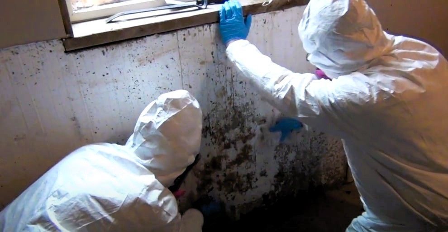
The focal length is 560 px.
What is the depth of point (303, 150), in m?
2.64
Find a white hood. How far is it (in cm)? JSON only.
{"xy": [168, 135], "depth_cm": 186.1}
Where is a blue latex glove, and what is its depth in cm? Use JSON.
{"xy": [286, 127], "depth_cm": 246.5}
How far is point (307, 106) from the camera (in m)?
1.93
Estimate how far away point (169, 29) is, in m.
2.04
